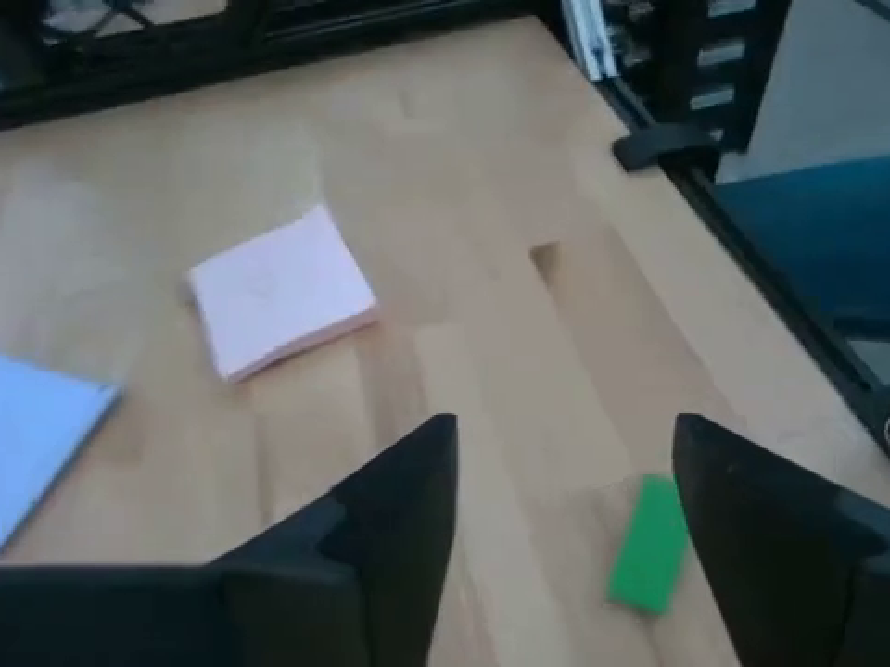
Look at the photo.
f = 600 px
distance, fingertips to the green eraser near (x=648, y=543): 0.114 metres
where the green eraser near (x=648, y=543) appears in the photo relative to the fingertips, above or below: below
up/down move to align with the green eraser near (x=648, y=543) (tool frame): down 0.081 metres
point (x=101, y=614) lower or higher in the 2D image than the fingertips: lower
